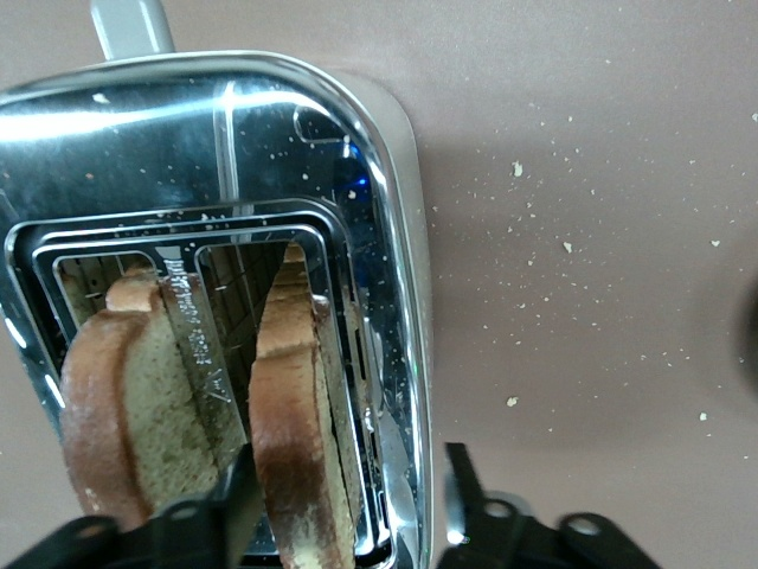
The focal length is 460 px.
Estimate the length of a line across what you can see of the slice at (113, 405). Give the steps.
True size ≈ 4.2 cm
Edges: (62, 422), (187, 382)
Apparent size = √((187 - 62)² + (422 - 382)²) = 131 px
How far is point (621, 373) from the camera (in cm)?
35.6
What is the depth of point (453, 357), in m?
0.364
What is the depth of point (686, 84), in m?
0.276
